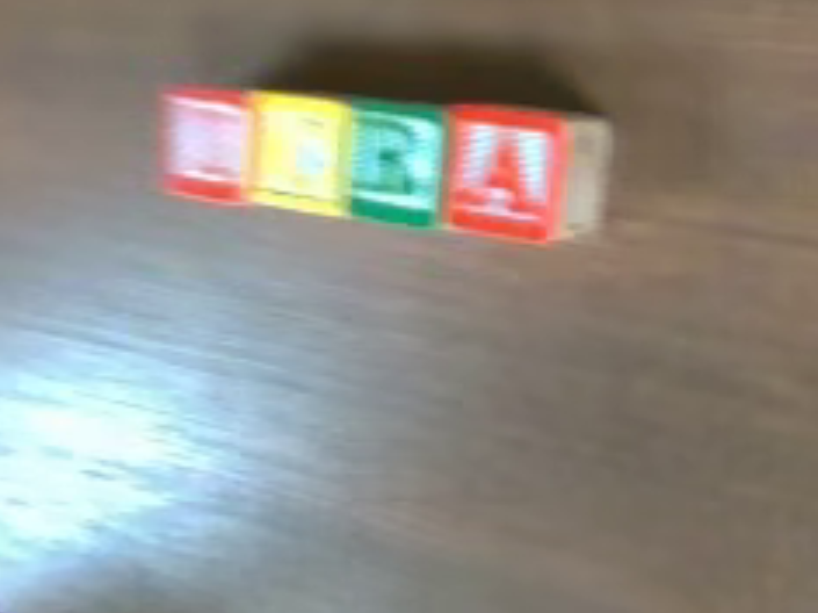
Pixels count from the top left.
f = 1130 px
**Question:** Before I pick it up, is the block near 527,154 wider than 9.4 centimetres? Yes or no?
**Answer:** No

**Question:** Who's farther from the camera here, the block near 527,154 or the red-lettered cube near 203,113?
**Answer:** The red-lettered cube

